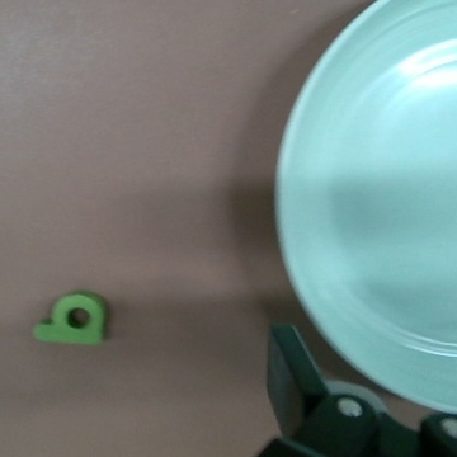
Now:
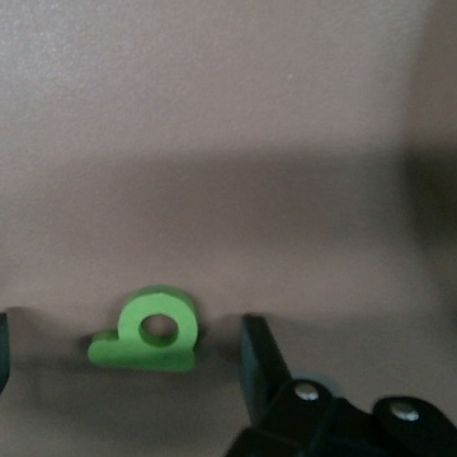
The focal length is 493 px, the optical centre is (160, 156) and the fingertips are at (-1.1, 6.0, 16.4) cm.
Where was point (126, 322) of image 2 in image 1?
[58, 313]
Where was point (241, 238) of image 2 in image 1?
[130, 256]
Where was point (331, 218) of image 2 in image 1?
[185, 237]
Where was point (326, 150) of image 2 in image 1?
[184, 191]
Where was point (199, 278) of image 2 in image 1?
[104, 281]
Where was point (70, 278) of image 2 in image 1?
[23, 284]
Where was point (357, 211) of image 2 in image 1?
[201, 230]
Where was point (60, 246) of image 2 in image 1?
[17, 263]
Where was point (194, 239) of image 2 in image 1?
[101, 258]
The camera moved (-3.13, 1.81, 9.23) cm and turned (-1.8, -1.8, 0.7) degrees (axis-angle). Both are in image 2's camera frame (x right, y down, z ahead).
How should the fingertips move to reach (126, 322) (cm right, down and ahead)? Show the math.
Match in image 1: (58, 313)
Lens distortion: small
With the camera's turn undone = (58, 313) rotated by (1.8, 1.8, -0.7) degrees = (77, 296)
Shift in x = 77 - 126 = -49 px
Pixels from centre = 77 - 160 = -83 px
Depth = (focal length · move right - pixels from centre · move ahead) / shift = (493 · (-3.13) - (-83) · 9.23) / (-49) = (-1543.09 - (-766.09)) / (-49) = -777 / (-49) = 15.9 cm
Right of the camera = (x - centre x) · depth / focal length = (126 - 160) · 15.9 / 493 = -1.1 cm
Down from the camera = (y - centre y) · depth / focal length = (322 - 156) · 15.9 / 493 = 5.4 cm
Offset = (right, down, depth) - fingertips = (-1.1, 5.4, 15.9) - (-1.1, 6.0, 16.4) = (0.0, -0.6, -0.5) cm
If I closed now, would that point be between the fingertips? yes
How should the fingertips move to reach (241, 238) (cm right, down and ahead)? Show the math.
Match in image 1: (130, 256)
Lens distortion: small
With the camera's turn undone = (130, 256) rotated by (1.8, 1.8, -0.7) degrees = (147, 240)
Shift in x = 147 - 241 = -94 px
Pixels from centre = 147 - 160 = -13 px
Depth = (focal length · move right - pixels from centre · move ahead) / shift = (493 · (-3.13) - (-13) · 9.23) / (-94) = (-1543.09 - (-119.99)) / (-94) = -1423.1 / (-94) = 15.1 cm
Right of the camera = (x - centre x) · depth / focal length = (241 - 160) · 15.1 / 493 = 2.5 cm
Down from the camera = (y - centre y) · depth / focal length = (238 - 156) · 15.1 / 493 = 2.5 cm
Offset = (right, down, depth) - fingertips = (2.5, 2.5, 15.1) - (-1.1, 6.0, 16.4) = (3.6, -3.5, -1.3) cm
If I closed now, would that point be between the fingertips? no
